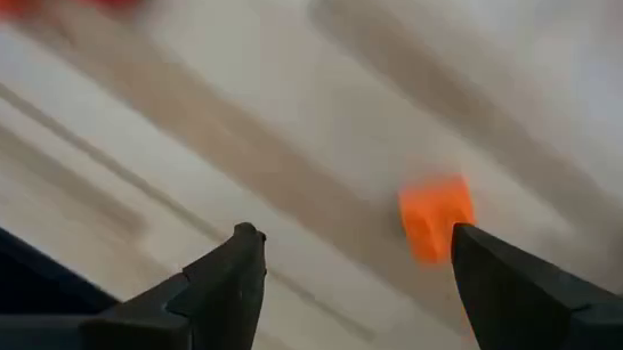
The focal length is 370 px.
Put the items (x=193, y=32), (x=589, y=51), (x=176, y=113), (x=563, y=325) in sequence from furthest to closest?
(x=176, y=113)
(x=193, y=32)
(x=589, y=51)
(x=563, y=325)

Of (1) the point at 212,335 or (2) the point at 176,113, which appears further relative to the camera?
(2) the point at 176,113

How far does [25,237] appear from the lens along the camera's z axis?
26.1cm

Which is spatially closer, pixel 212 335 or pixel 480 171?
pixel 212 335

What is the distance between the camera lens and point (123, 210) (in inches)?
9.08

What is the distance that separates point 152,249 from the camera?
240 mm

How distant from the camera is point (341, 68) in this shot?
0.166 metres

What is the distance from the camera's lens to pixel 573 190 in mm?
168

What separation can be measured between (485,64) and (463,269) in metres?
0.098

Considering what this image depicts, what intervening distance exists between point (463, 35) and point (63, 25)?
7.36 inches

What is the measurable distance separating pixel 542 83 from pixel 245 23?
0.423ft

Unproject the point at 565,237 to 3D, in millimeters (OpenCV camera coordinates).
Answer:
(125, 31, 178)

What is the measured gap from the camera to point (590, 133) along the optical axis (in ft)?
0.510

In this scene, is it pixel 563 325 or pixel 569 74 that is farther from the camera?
pixel 569 74

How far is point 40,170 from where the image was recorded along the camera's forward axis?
0.756 ft

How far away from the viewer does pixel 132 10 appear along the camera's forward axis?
0.174 meters

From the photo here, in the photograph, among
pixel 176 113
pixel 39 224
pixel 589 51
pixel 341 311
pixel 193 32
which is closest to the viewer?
pixel 589 51

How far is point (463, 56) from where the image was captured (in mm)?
153

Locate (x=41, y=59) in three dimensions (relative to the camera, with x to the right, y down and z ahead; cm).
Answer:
(-13.9, -5.9, 19.6)

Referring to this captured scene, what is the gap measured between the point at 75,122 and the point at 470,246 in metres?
0.212

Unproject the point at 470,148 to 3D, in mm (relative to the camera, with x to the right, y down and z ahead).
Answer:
(73, -12, 169)

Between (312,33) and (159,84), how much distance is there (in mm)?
82

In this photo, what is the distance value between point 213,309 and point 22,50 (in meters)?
0.202
